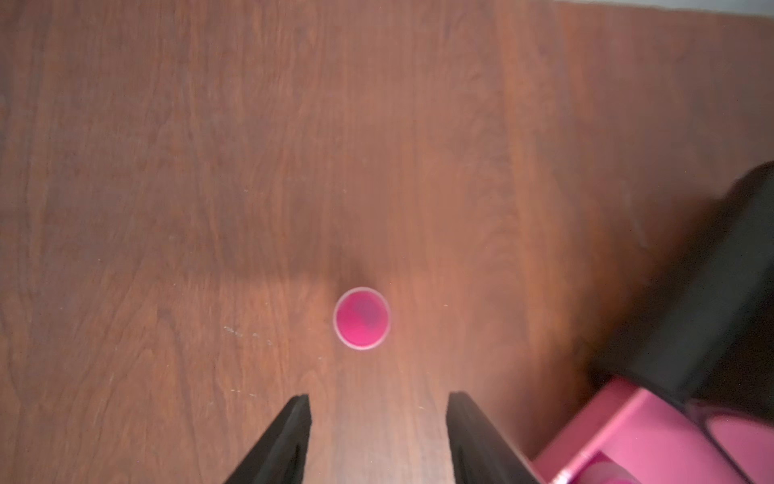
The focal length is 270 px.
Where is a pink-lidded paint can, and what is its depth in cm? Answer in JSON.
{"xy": [362, 319], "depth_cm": 15.5}
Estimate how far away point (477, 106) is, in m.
0.227
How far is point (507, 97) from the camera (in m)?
0.231
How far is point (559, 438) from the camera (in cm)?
17.3
